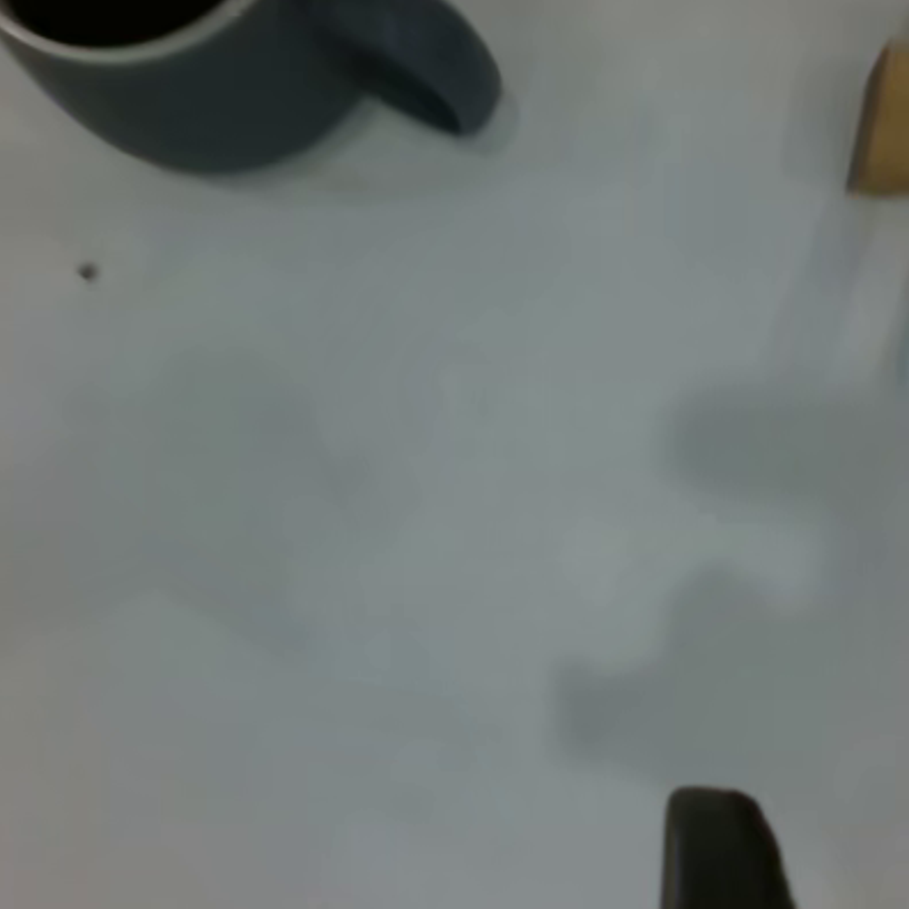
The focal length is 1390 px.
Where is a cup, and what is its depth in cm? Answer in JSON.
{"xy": [216, 67], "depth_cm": 31.3}
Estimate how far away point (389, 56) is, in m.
0.318
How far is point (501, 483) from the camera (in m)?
0.369
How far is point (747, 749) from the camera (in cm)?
35.8
